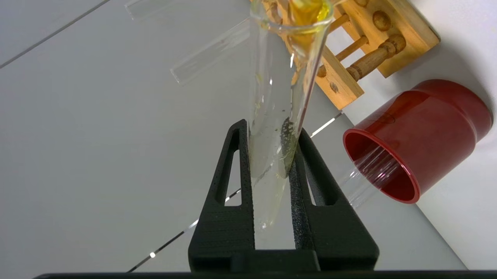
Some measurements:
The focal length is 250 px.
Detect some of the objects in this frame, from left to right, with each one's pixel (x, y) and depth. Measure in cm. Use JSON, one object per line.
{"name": "wooden test tube rack", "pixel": [392, 34], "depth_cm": 21.8}
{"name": "red plastic cup", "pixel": [430, 128], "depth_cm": 19.5}

